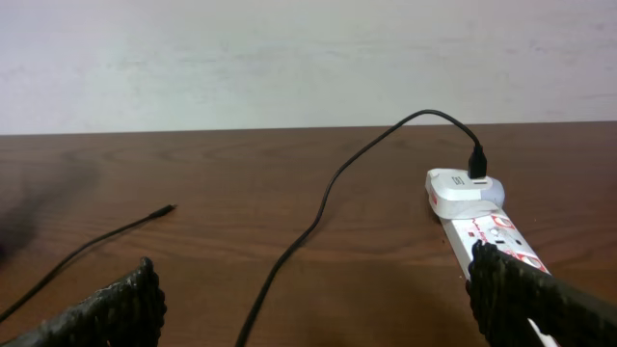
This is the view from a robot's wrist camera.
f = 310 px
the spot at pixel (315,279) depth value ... 30.5 centimeters.
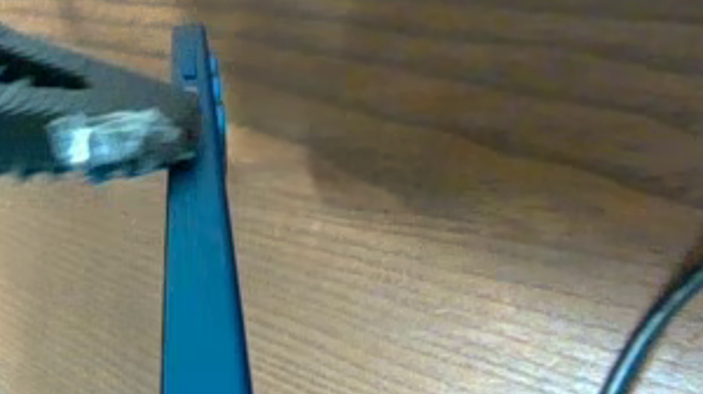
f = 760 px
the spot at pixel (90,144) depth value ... 8.8 centimeters.
